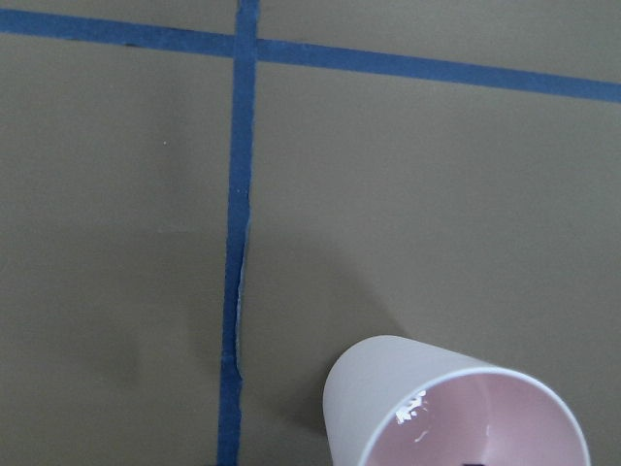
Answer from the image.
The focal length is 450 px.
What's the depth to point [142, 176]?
0.195 m
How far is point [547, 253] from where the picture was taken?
0.228 m
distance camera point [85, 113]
0.190 m
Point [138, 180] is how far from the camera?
0.195 m
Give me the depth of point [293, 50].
0.205 m
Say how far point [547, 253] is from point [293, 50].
0.159 m
